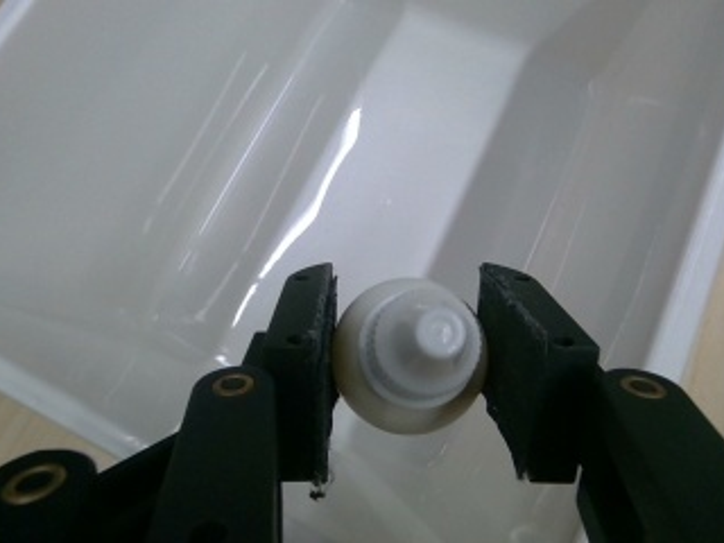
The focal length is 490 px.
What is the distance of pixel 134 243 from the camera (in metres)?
0.21

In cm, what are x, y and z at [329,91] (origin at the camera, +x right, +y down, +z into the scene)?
(-1.7, -9.4, 25.6)

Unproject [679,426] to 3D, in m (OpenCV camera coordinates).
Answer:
(0.040, 0.019, 0.061)

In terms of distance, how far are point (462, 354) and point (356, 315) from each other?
2.1 cm

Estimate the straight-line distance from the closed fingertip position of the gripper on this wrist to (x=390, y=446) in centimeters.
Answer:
12.3

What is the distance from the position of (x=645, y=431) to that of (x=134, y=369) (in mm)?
220

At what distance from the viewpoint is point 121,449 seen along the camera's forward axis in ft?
0.32

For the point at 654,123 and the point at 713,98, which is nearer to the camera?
the point at 713,98

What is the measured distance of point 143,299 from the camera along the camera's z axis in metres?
0.23

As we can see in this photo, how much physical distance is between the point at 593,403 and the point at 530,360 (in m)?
0.01

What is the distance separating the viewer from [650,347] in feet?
0.32

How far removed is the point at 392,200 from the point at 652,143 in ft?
0.44

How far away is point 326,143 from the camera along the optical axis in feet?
0.82

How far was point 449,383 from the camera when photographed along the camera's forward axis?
0.09 m

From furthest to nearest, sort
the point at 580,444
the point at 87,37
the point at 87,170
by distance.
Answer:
1. the point at 87,170
2. the point at 87,37
3. the point at 580,444

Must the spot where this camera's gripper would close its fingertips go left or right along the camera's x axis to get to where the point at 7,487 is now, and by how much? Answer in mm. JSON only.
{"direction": "left", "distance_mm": 50}

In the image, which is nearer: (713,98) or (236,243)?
(713,98)

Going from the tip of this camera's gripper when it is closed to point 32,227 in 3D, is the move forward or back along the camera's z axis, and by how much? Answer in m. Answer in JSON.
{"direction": "forward", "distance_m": 0.041}

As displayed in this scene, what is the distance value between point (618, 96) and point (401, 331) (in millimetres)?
229

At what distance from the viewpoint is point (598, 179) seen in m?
0.24

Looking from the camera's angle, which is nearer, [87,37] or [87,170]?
[87,37]

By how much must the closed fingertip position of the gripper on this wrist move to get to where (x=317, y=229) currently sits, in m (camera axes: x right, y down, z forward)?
(-0.032, -0.028, 0.126)

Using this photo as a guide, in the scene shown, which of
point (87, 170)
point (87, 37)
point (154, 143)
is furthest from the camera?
point (154, 143)

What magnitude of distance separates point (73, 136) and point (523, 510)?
222 mm

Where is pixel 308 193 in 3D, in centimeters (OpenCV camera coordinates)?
(-2.6, -3.9, 24.4)

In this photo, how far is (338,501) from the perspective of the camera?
0.692 feet

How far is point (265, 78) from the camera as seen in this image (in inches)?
9.84
